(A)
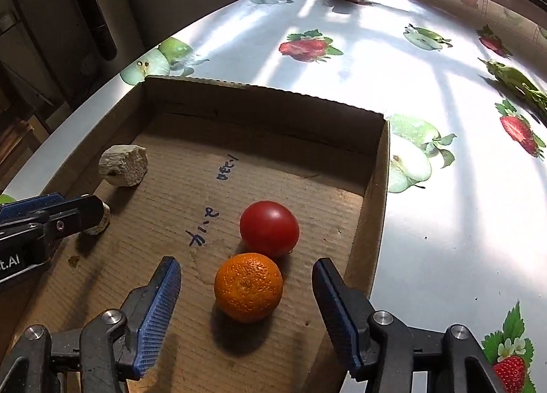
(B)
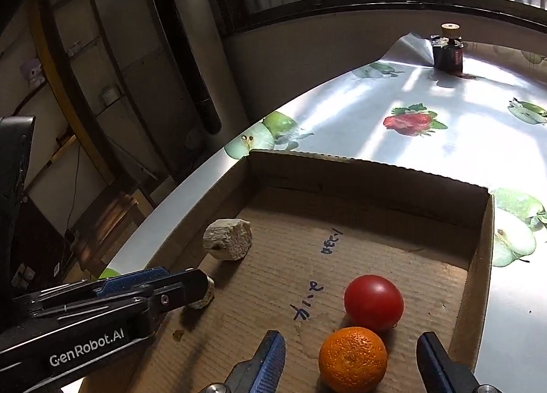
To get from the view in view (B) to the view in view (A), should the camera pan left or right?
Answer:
Right.
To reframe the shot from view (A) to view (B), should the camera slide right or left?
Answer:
Left.
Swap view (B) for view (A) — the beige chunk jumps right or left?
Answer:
Left.
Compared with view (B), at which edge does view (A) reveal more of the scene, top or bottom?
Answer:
Bottom.
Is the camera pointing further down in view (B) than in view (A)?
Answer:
No.
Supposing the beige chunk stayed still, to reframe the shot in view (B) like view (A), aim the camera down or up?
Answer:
Down.
